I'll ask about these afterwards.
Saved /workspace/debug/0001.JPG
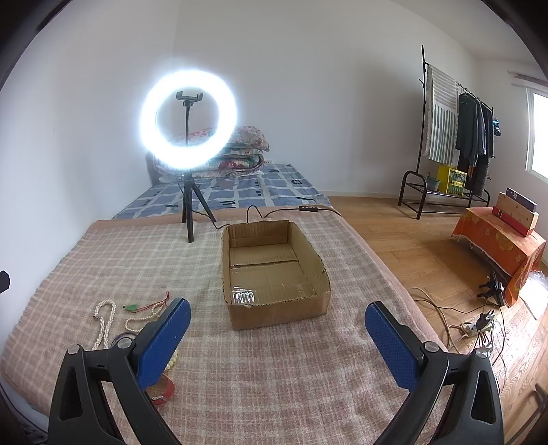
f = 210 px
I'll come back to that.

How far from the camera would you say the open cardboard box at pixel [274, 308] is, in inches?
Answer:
11.6 inches
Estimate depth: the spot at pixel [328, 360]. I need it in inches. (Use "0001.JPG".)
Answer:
10.5 inches
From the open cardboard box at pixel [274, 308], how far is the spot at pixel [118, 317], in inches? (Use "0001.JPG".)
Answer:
12.2 inches
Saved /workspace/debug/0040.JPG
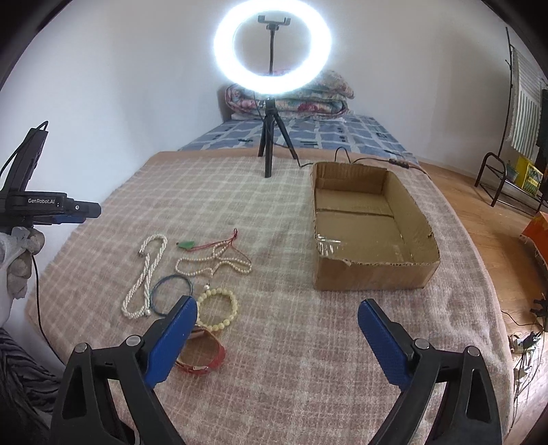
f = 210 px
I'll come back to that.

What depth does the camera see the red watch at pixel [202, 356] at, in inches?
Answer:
8.0 inches
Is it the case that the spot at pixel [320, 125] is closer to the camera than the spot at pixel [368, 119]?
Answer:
yes
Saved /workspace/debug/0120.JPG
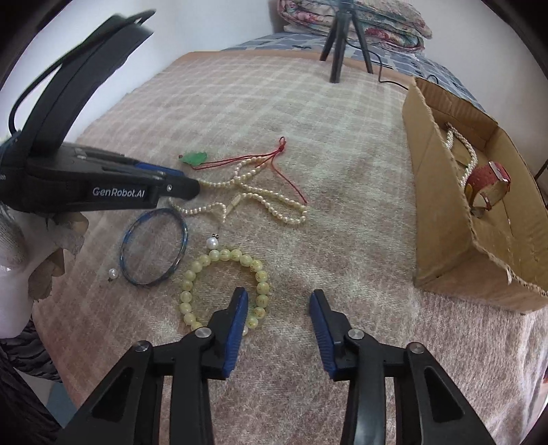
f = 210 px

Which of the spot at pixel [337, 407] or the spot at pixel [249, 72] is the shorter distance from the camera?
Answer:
the spot at pixel [337, 407]
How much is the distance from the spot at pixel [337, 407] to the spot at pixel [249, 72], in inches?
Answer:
18.5 inches
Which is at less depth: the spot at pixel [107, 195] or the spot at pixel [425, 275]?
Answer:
the spot at pixel [107, 195]
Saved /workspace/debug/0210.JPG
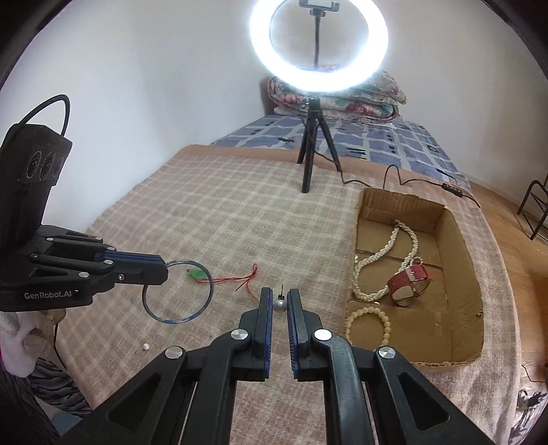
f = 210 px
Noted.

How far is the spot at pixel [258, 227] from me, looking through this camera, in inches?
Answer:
14.1 inches
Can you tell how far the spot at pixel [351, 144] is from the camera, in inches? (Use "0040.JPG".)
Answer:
29.1 inches
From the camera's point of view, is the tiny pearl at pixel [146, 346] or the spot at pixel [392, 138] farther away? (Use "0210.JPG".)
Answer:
the spot at pixel [392, 138]
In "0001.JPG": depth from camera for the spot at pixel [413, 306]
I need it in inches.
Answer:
14.2 inches
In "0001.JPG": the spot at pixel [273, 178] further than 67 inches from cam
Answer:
no
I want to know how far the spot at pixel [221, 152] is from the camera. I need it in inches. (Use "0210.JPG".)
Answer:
24.8 inches
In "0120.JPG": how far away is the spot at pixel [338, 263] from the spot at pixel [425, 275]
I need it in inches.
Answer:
2.4 inches
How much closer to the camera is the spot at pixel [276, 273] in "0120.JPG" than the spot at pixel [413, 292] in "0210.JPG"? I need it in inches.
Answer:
3.8 inches
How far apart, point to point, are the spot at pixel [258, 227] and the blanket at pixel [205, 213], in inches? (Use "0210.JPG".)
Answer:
4.8 inches
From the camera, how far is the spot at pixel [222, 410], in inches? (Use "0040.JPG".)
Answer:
6.2 inches
